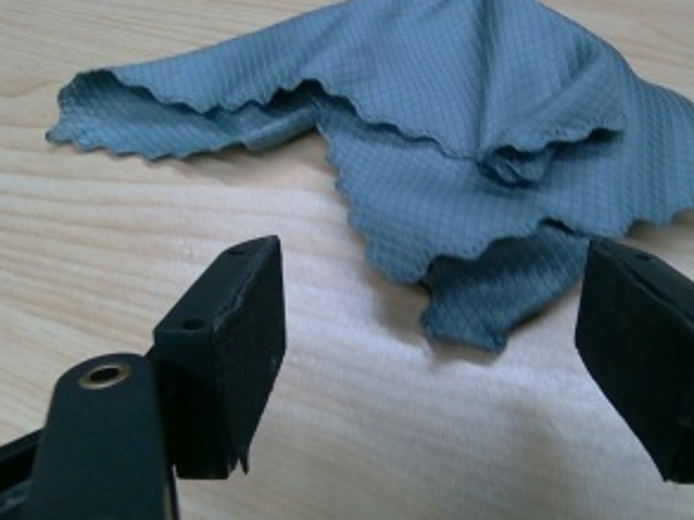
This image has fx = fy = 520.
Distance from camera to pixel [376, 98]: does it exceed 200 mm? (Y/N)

N

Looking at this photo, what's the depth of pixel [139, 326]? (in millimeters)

144

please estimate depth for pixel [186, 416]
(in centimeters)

7.3

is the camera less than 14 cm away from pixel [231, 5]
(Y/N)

N

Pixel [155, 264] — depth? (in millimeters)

155

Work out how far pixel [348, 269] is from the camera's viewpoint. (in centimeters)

14.5

